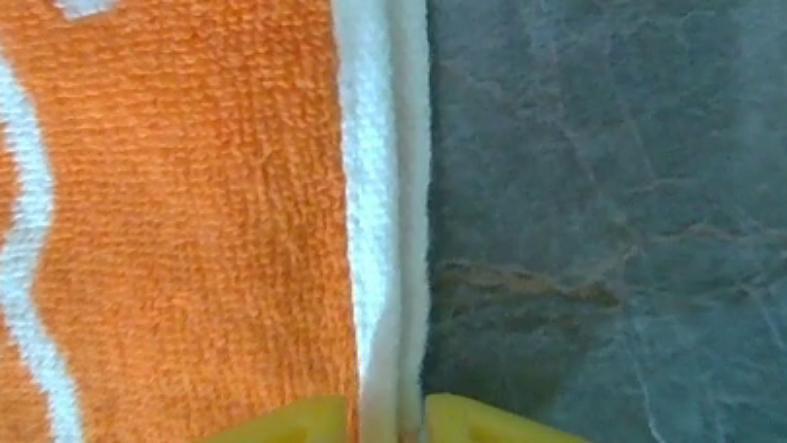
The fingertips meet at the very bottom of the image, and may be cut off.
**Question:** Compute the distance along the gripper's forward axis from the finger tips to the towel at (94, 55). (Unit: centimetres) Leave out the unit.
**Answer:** 2.9

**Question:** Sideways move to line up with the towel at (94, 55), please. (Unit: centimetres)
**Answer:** 4.0 left

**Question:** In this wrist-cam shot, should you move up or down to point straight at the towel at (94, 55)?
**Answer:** up

